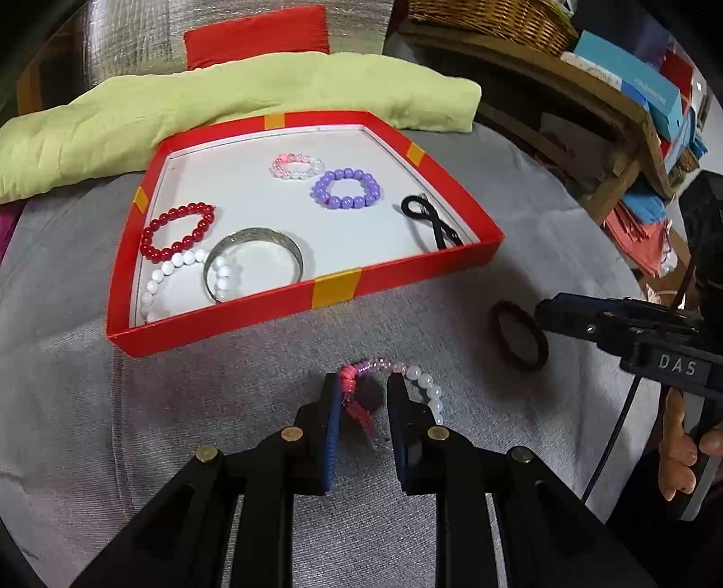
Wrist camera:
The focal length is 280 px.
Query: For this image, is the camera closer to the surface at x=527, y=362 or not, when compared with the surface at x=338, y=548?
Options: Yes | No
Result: No
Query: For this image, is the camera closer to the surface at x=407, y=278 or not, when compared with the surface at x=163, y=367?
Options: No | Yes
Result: No
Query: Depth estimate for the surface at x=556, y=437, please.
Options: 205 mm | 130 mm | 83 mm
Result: 130 mm
